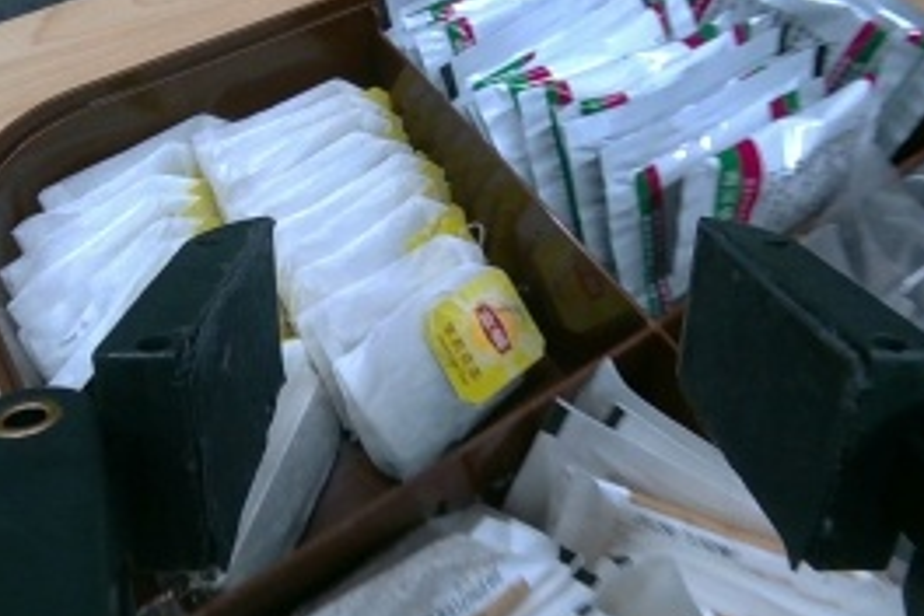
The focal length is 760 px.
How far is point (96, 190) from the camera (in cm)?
19.6
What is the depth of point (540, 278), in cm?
20.3
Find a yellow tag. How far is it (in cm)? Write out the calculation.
Pixel: (484, 341)
Edges: (455, 294), (511, 379)
Apparent size = √((511 - 455)² + (379 - 294)²) = 102 px
Physical size ≈ 2.6 cm
Distance = focal length · physical size / apparent size = 760 · 2.6 / 102 = 19.4 cm
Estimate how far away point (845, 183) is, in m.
0.199
